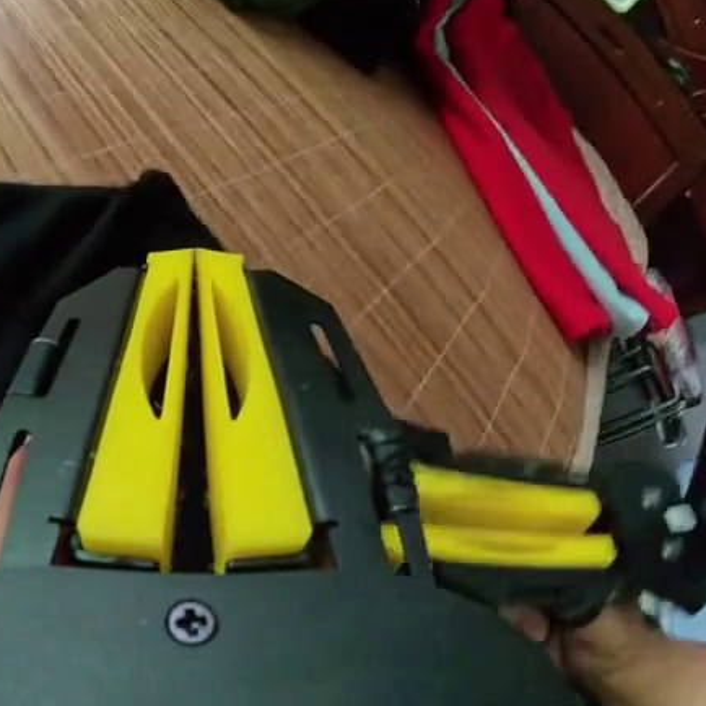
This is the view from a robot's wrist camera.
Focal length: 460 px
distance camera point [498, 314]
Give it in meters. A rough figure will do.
0.62 meters.
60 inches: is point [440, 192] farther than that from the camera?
No.
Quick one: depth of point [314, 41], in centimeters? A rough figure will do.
66 centimeters.
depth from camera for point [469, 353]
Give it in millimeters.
537 millimeters.
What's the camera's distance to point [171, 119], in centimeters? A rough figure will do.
38 centimeters.
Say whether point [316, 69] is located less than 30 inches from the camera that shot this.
Yes.
